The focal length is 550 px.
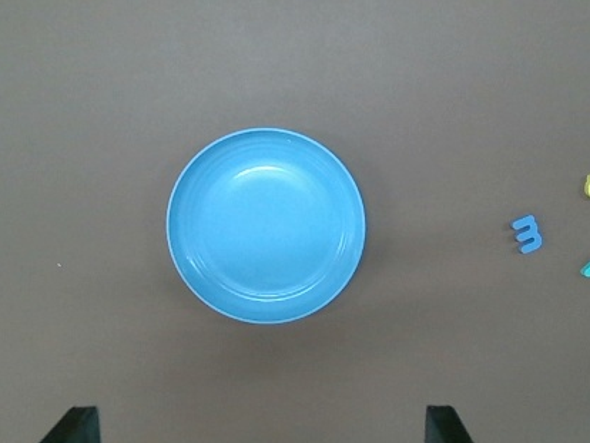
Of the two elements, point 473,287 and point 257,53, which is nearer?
point 257,53

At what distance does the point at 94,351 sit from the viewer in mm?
593

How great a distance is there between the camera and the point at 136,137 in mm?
560

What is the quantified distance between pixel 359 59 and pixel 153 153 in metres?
0.23

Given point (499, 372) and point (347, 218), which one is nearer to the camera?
point (347, 218)

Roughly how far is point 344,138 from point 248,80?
0.369 ft

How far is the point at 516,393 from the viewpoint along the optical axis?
0.60m

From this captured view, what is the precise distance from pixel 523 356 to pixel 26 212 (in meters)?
0.55

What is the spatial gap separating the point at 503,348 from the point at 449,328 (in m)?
0.06

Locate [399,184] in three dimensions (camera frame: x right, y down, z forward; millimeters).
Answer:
(108, -38, 567)

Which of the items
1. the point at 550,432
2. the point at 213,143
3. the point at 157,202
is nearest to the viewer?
the point at 213,143

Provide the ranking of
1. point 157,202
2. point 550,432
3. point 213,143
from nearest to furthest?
1. point 213,143
2. point 157,202
3. point 550,432

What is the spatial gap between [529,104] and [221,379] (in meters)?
0.43

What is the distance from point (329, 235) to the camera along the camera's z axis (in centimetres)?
56.6

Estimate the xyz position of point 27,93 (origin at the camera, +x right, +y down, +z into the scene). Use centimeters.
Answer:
(-26.9, -12.9, 55.3)

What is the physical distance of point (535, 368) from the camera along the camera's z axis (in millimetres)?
596

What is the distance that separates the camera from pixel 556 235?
57.5cm

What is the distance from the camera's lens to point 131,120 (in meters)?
0.56

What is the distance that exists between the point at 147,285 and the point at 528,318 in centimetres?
40.5

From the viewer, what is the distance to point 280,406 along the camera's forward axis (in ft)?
1.98

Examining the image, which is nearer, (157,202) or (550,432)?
(157,202)

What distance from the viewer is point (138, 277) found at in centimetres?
58.1

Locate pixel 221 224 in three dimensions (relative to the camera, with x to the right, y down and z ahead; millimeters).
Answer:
(-75, 3, 566)
